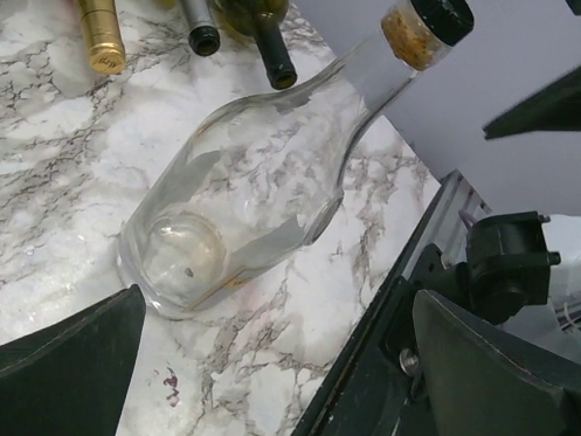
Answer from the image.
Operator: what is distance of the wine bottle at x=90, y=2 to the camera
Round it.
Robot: 14 inches
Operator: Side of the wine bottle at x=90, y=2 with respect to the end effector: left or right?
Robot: left
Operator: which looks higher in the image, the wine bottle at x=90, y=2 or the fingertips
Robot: the wine bottle at x=90, y=2
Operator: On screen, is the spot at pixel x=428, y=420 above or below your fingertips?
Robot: below
